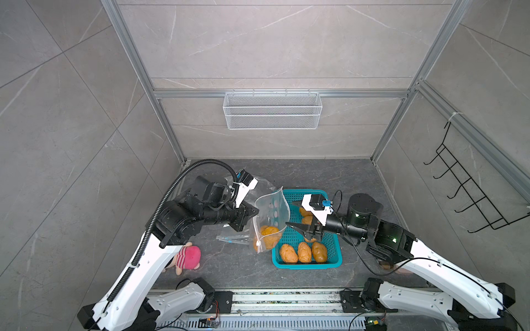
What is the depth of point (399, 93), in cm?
94.1
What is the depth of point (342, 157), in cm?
125.0
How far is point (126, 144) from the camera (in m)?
0.788
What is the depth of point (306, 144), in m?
1.182
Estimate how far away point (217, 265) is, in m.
0.841
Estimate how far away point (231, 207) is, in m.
0.503
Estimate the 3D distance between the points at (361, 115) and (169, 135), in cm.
103.2
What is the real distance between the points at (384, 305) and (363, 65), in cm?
91.3
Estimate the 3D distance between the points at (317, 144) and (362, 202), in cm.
77.9
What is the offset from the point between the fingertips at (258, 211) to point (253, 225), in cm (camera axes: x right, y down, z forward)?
-1.3, 4.1, -0.2
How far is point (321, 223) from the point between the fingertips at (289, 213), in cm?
10.4
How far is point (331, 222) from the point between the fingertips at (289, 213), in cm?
12.0
